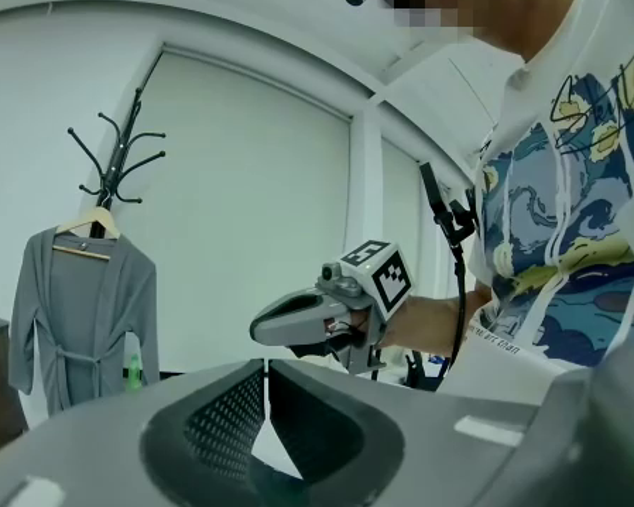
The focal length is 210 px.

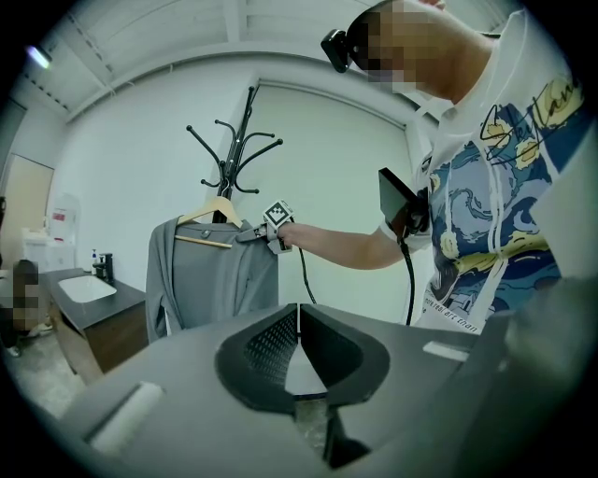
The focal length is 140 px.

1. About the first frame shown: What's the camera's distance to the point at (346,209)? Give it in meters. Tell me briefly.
Maybe 1.480 metres.
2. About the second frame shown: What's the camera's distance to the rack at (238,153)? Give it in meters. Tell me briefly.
I'd say 0.458 metres.
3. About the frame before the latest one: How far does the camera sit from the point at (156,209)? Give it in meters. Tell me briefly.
Looks like 0.836 metres.
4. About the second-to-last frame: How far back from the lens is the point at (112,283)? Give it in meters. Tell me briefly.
The point at (112,283) sits about 0.429 metres away.
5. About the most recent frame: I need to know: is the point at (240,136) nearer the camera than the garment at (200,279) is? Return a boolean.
false
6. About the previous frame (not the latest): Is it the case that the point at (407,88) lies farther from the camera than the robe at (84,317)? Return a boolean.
true
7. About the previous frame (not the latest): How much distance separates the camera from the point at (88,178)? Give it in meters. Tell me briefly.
The depth is 0.557 metres.
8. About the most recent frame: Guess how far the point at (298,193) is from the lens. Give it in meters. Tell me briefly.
It's roughly 0.852 metres from the lens.
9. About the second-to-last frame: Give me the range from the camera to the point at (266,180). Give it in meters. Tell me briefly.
About 1.162 metres from the camera.
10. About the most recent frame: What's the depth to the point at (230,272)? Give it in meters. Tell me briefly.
Estimated at 0.390 metres.
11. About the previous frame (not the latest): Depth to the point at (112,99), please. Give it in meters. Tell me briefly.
Looks like 0.589 metres.
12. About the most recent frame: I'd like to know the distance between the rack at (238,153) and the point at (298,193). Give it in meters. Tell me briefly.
About 0.453 metres.
